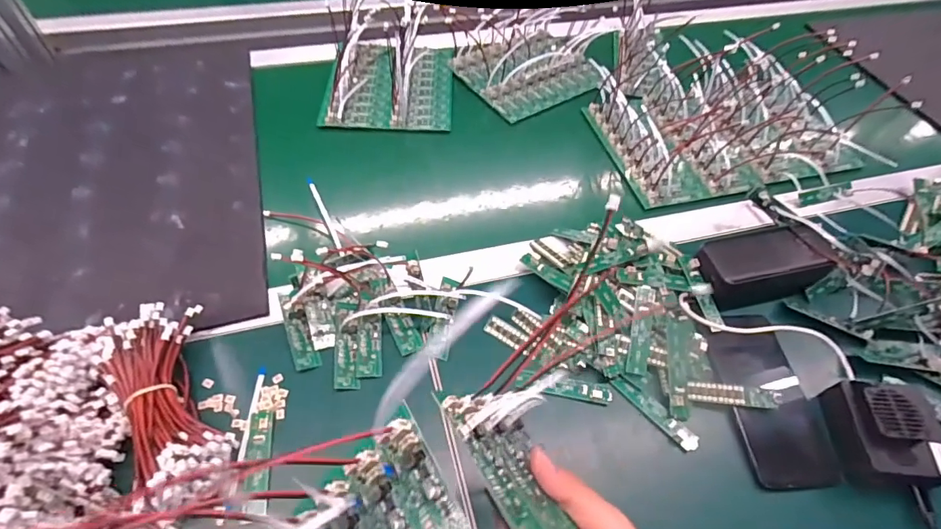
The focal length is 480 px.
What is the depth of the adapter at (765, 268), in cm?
49.3
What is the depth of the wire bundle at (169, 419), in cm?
38.5
